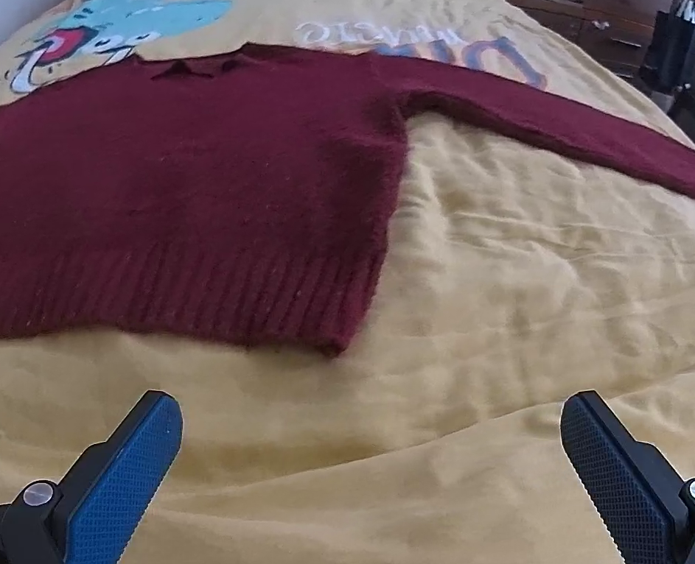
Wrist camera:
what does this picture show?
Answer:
A maroon knit sweater lies spread out on a yellow bed cover with printed cartoon graphics, with two blue gripper fingers in the foreground.
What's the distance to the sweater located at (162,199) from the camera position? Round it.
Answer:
34 cm
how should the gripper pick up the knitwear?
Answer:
pinch the ribbed hem gently, lift slowly
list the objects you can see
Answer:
maroon sweater, yellow bed cover, wooden drawers, dark hanging item
